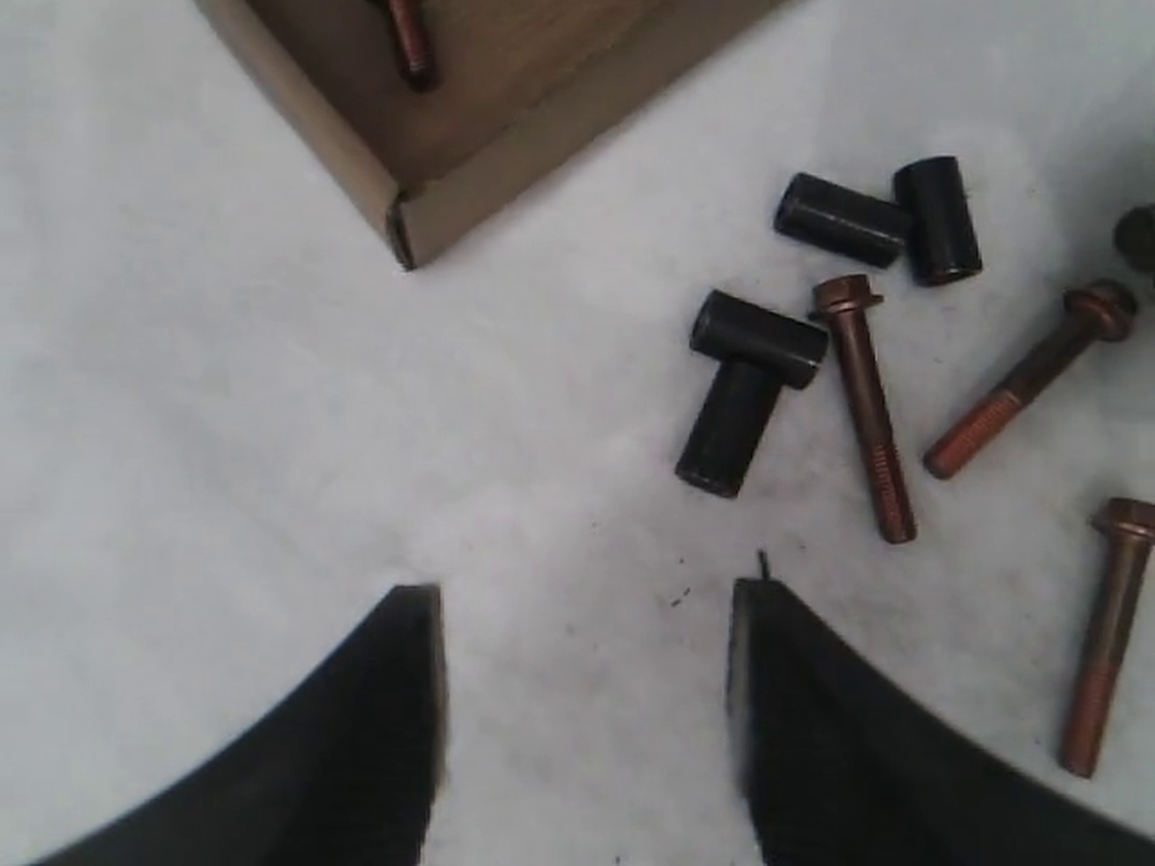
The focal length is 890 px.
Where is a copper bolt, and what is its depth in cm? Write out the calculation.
Location: (843, 298)
Edges: (842, 278), (881, 535)
Size in the image = √((881 - 842)² + (535 - 278)²) = 260 px
Physical size ≈ 6.4 cm
Distance = focal length · physical size / size in the image = 890 · 6.4 / 260 = 21.9 cm
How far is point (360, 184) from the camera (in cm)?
19.6
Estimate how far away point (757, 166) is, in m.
0.231
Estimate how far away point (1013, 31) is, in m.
0.243
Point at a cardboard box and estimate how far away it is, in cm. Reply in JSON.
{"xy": [538, 73], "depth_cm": 22.2}
